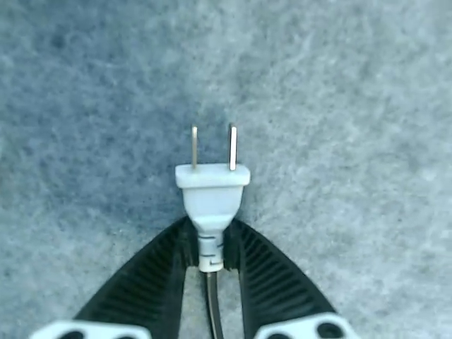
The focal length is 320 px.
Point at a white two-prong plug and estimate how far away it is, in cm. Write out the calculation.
Location: (212, 186)
Edges: (184, 204), (242, 188)
Size in the image = √((242 - 184)² + (204 - 188)²) = 60 px
Actual size ≈ 2.3 cm
Distance = focal length × actual size / size in the image = 320 × 2.3 / 60 = 12.3 cm
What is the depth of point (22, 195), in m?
0.141
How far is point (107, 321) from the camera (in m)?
0.081
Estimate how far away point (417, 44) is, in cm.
11.7
